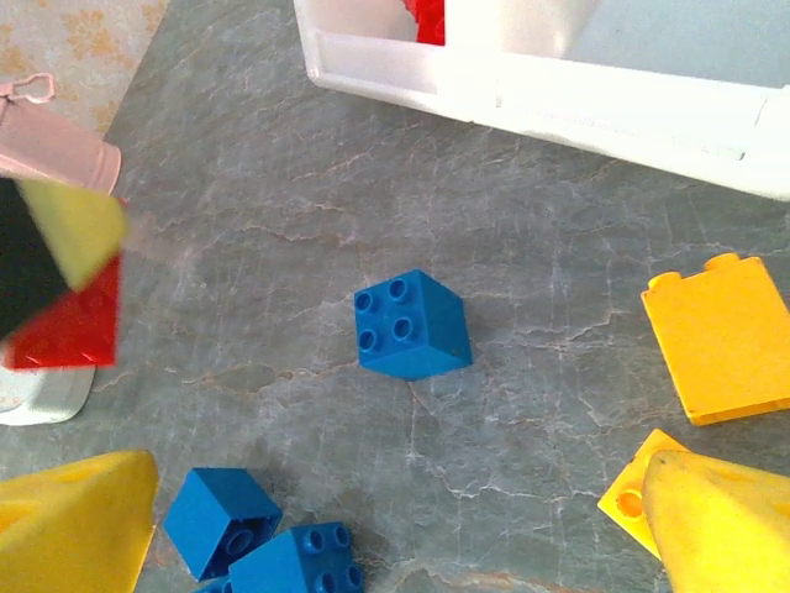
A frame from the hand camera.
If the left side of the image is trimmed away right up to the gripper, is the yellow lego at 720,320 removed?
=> No
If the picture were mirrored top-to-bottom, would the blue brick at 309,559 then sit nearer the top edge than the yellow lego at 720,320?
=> Yes
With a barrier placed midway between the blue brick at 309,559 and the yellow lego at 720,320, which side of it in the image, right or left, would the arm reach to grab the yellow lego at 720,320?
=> Right
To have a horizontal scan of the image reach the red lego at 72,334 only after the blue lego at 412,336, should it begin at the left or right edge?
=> Right
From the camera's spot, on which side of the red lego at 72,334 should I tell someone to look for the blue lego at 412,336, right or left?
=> Right
